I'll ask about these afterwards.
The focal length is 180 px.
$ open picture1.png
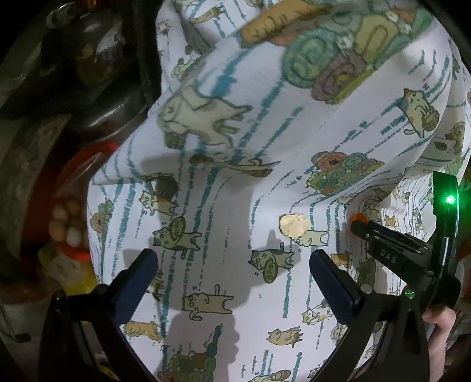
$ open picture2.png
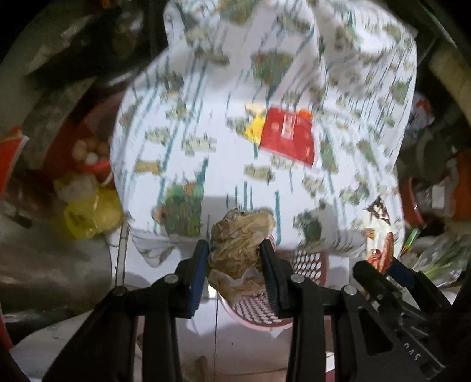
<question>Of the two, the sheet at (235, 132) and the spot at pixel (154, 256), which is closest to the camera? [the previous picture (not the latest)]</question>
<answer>sheet at (235, 132)</answer>
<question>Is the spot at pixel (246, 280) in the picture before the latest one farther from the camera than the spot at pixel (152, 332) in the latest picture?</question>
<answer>Yes</answer>
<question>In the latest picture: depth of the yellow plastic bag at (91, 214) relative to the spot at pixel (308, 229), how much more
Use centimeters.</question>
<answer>6.8</answer>
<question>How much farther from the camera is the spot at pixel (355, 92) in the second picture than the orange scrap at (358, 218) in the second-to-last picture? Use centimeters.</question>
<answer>8.6</answer>
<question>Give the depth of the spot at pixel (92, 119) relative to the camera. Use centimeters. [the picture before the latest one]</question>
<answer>25.2</answer>
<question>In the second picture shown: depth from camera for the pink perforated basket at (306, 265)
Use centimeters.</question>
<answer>40.7</answer>
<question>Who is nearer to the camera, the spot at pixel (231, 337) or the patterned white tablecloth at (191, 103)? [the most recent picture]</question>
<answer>patterned white tablecloth at (191, 103)</answer>
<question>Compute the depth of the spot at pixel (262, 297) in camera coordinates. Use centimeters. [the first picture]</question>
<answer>17.2</answer>
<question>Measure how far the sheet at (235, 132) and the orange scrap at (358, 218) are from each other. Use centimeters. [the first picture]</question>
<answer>23.7</answer>
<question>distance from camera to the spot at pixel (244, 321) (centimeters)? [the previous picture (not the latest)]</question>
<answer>15.9</answer>
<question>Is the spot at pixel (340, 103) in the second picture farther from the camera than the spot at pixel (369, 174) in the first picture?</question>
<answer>Yes</answer>
